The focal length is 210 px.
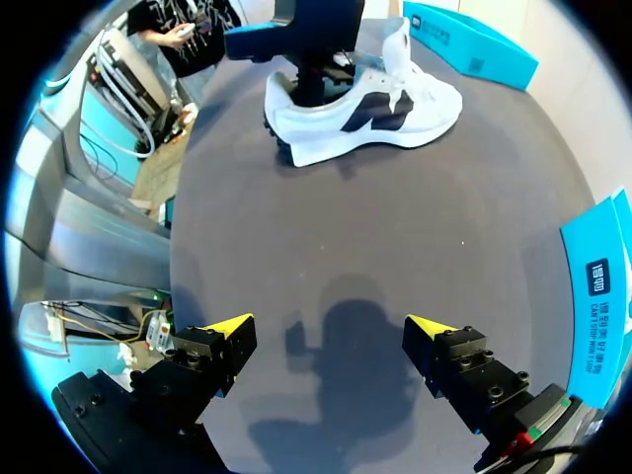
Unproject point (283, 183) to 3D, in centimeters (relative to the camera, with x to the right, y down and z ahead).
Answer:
(-6.0, -7.8, 25.8)

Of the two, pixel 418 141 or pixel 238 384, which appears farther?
pixel 418 141

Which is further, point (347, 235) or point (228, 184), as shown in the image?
point (228, 184)

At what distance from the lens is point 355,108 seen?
0.650ft

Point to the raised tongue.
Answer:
[397,43]

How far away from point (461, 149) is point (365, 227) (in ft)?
0.656

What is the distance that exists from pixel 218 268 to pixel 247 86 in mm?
407

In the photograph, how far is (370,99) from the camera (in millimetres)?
192

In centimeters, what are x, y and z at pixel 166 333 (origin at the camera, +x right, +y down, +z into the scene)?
(-70.7, 39.0, 62.7)

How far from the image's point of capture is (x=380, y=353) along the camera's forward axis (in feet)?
0.635

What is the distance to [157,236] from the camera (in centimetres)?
47.8

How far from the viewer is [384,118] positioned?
211mm

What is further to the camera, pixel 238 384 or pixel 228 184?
pixel 228 184

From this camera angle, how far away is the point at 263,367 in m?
0.202

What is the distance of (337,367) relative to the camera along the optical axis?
0.194 metres

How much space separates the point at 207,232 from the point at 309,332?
191 millimetres

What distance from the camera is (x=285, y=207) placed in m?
0.248

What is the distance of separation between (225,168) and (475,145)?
0.397 meters
